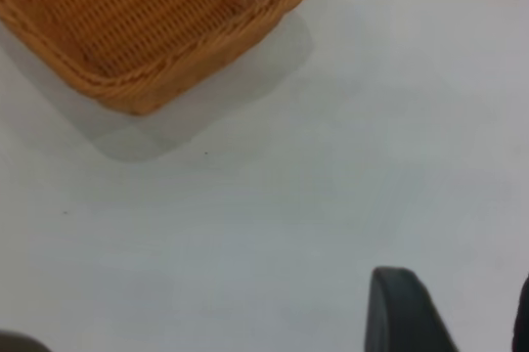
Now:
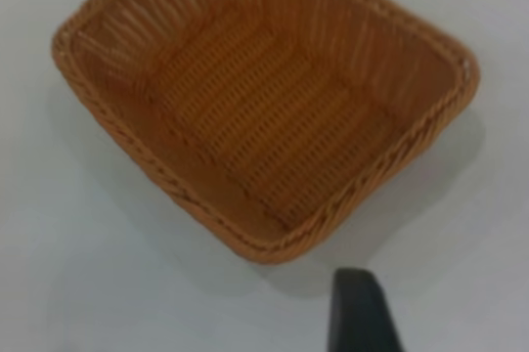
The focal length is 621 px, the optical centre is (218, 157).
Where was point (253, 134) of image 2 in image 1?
[102, 4]
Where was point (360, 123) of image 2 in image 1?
[208, 14]
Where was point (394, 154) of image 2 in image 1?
[237, 22]
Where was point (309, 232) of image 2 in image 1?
[146, 75]
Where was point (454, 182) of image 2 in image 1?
[280, 81]
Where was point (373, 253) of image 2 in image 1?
[197, 132]
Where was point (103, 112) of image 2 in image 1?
out of view
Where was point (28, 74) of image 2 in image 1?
out of view
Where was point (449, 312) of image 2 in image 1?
[256, 187]
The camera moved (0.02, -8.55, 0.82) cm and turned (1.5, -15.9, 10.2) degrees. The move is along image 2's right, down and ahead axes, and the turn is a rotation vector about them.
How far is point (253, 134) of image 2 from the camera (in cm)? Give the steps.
In image 1: (102, 4)
Lens distortion: small
Without the rotation = (102, 4) rotated by (-1.5, 15.9, -10.2) degrees = (252, 31)
Parallax in y = 31 − 134 = -103 px
Pixels from centre = 31 − 157 = -126 px
Depth = (focal length × move down − pixels from centre × move ahead) ÷ parallax = (621 × (-8.55) − (-126) × 0.82) ÷ (-103) = (-5309.55 − (-103.32)) ÷ (-103) = -5206.23 ÷ (-103) = 50.5 cm
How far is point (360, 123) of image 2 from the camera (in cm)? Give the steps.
In image 1: (208, 14)
Lens distortion: small
Without the rotation = (208, 14) rotated by (-1.5, 15.9, -10.2) degrees = (358, 16)
Parallax in y = 16 − 123 = -107 px
Pixels from centre = 16 − 157 = -141 px
Depth = (focal length × move down − pixels from centre × move ahead) ÷ parallax = (621 × (-8.55) − (-141) × 0.82) ÷ (-107) = (-5309.55 − (-115.62)) ÷ (-107) = -5193.93 ÷ (-107) = 48.5 cm
